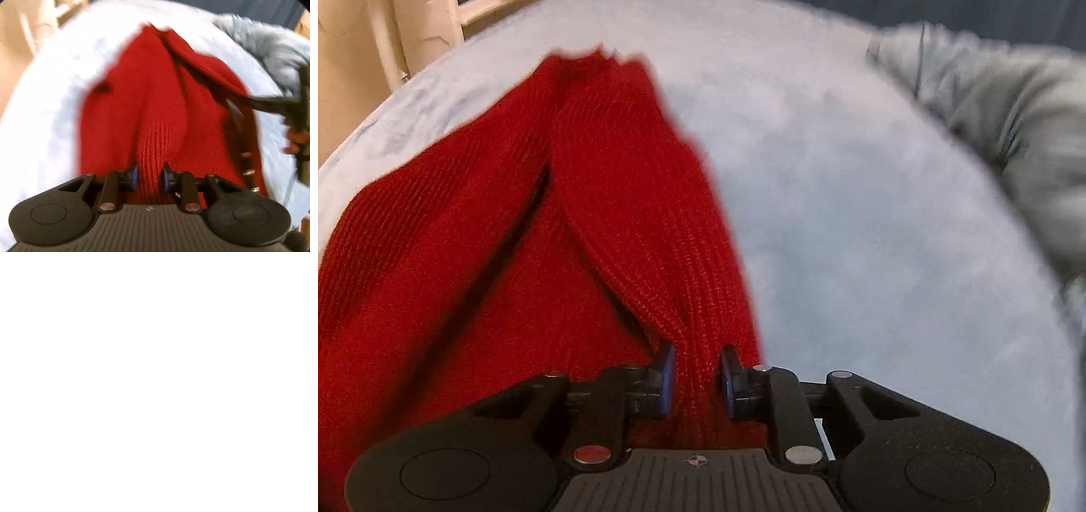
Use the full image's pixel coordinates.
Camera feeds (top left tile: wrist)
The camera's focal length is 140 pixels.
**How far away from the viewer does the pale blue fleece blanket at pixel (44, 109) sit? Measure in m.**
Roughly 0.267 meters.

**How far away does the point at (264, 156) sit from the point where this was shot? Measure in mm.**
Its depth is about 303 millimeters.

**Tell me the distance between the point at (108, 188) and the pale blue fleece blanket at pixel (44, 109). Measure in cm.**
They're about 30.1 centimeters apart.

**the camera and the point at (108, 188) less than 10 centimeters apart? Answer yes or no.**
Yes

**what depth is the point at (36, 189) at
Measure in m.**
Roughly 0.183 meters from the viewpoint.

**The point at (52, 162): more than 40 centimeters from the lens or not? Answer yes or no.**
No

